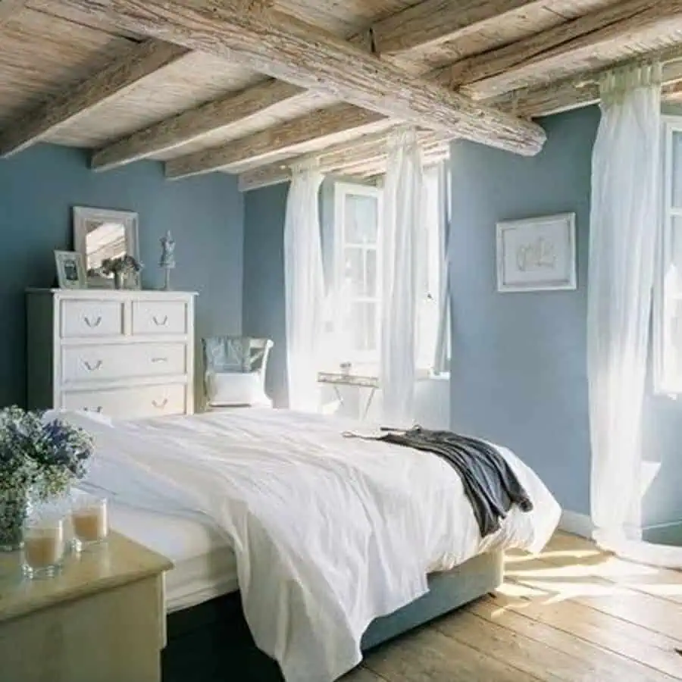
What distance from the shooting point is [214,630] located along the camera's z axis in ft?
6.73

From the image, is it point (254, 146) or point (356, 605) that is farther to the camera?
point (254, 146)

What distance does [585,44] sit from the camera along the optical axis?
2.96m

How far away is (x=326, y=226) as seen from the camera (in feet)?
18.1

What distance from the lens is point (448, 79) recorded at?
353 centimetres

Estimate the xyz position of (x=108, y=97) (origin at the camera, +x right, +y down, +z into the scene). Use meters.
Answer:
(-1.16, -1.22, 3.47)

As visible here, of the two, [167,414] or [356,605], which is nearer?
[356,605]

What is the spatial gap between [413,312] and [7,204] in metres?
2.98

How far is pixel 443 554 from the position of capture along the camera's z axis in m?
2.55

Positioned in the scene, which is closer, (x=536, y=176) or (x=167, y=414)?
(x=536, y=176)

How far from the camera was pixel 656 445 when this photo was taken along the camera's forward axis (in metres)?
3.82

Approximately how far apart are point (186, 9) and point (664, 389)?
3.04 metres

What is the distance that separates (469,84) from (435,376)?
6.97ft

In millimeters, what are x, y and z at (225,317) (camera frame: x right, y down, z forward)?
(-1014, -210, 6109)

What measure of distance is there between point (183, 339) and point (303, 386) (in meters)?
0.98

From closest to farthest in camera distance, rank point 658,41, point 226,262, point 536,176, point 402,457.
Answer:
point 402,457 < point 658,41 < point 536,176 < point 226,262

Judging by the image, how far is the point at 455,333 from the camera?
15.1 feet

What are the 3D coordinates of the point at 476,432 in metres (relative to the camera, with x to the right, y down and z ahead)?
(0.87, 0.59, 4.48)

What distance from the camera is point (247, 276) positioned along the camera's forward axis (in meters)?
6.18

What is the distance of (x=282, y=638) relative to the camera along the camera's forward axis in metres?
1.99

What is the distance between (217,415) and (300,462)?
45.6 inches

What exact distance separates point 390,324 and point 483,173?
1.13 meters

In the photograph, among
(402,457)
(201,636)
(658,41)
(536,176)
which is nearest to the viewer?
(201,636)
